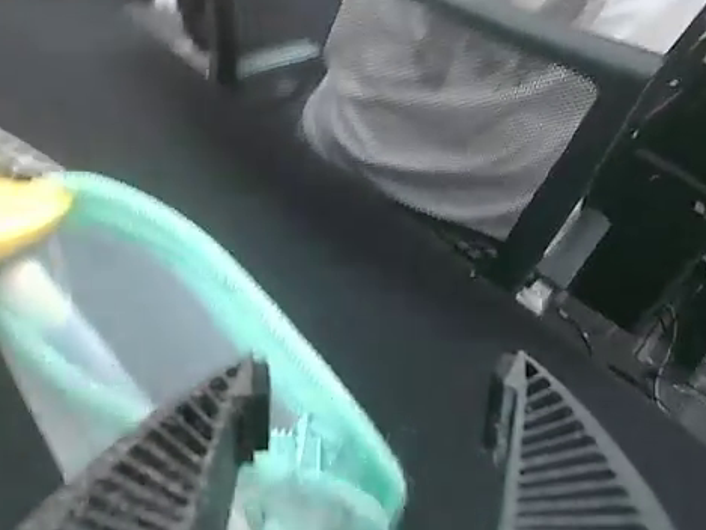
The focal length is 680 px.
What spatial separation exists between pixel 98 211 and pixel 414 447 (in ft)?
0.789

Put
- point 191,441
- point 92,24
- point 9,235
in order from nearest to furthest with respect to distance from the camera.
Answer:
1. point 191,441
2. point 9,235
3. point 92,24

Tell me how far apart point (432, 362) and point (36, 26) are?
40.9 cm

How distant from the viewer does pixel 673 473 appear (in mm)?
426

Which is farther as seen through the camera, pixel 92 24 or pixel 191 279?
pixel 92 24

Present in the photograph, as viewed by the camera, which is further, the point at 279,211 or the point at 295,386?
the point at 279,211

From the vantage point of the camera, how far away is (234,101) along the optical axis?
55.7 centimetres

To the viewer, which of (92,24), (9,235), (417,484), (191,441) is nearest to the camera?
(191,441)

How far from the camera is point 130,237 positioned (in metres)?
0.207

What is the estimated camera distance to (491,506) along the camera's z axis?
37.2 centimetres

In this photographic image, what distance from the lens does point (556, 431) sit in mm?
105

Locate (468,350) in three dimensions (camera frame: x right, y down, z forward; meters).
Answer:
(0.076, 0.056, 0.446)

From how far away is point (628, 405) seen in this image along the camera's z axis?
0.455 metres

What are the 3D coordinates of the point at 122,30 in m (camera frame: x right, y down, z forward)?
(-0.195, -0.198, 0.576)

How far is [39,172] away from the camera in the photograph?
0.201 m

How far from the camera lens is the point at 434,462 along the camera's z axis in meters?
0.378

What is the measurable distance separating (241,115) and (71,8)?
0.576 feet

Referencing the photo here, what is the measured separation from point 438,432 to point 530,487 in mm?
307

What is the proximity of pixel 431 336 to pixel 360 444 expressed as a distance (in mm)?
254

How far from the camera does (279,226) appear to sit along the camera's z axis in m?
0.470

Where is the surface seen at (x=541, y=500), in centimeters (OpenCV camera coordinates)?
(2.5, 3.2, 9.1)

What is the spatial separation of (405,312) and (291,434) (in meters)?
0.261

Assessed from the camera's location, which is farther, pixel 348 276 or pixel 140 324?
pixel 348 276
